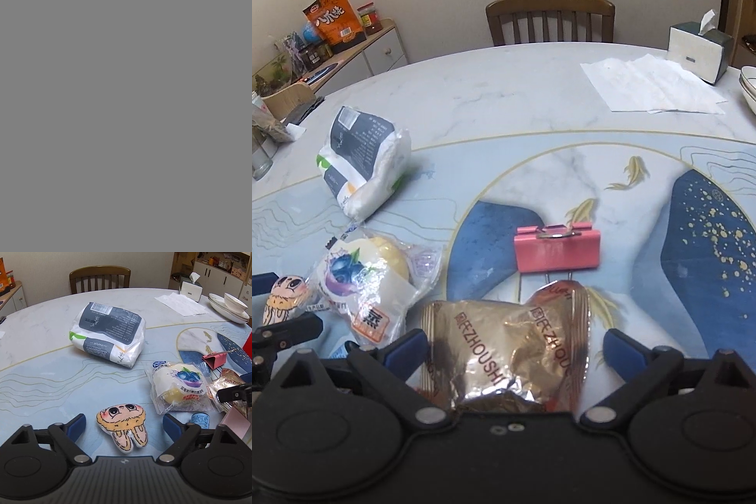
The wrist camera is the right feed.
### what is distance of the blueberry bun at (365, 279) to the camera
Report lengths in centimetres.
Roughly 15.3 cm.

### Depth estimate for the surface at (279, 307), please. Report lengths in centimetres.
Roughly 17.1 cm.

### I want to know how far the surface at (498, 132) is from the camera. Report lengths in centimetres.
Roughly 27.2 cm.

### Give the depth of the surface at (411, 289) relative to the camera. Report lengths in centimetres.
Roughly 16.2 cm.

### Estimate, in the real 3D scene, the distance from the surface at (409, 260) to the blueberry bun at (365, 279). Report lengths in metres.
Roughly 0.030 m.

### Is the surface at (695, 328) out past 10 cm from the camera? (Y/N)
Y.

